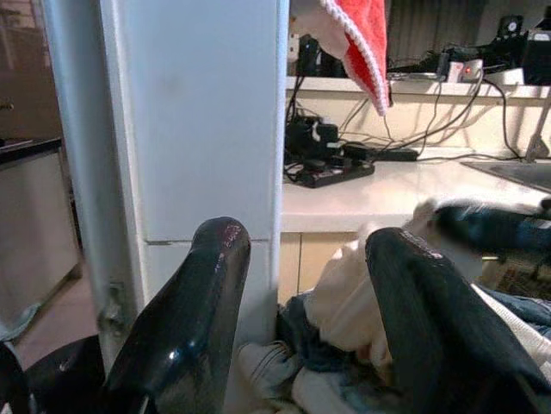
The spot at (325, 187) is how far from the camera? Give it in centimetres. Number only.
78
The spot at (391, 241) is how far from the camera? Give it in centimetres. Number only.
9
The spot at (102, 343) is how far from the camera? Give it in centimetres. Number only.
36
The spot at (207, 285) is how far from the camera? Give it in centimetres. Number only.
7
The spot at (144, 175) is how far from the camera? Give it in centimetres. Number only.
31
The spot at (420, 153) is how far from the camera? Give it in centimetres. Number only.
113
